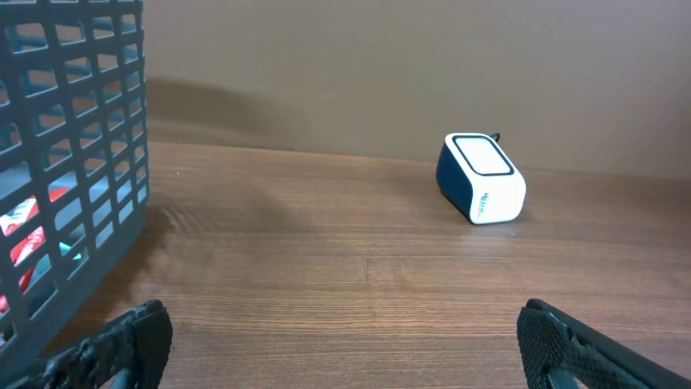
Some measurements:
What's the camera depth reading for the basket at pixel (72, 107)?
21.6cm
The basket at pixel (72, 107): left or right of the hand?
left
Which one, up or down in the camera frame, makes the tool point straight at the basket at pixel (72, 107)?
up
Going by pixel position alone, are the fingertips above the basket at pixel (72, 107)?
no
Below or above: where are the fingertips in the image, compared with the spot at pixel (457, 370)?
above
